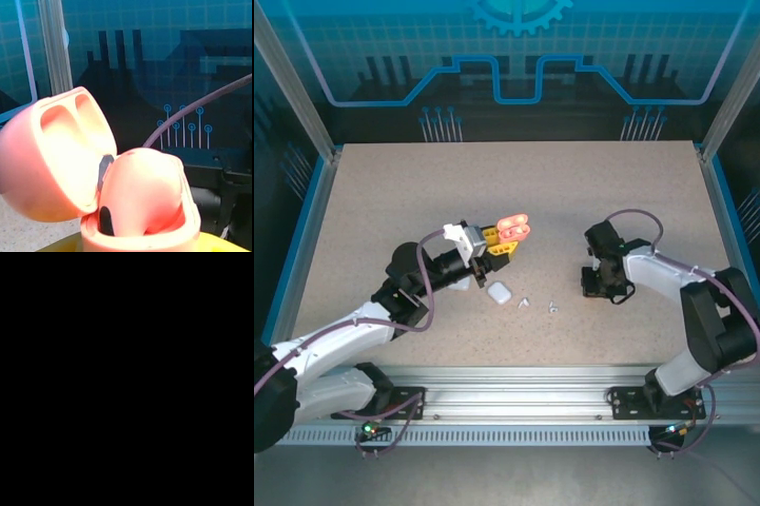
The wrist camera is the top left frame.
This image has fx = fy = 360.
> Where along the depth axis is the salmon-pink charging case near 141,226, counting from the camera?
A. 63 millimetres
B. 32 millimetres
A.
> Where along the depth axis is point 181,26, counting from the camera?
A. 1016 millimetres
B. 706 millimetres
B.
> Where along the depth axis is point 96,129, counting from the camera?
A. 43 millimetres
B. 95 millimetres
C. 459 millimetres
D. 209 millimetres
B.
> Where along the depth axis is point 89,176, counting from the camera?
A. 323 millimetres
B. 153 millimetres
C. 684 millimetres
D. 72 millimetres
D.
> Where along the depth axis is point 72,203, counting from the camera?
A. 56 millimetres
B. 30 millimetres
A.
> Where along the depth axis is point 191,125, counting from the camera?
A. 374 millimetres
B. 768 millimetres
B.
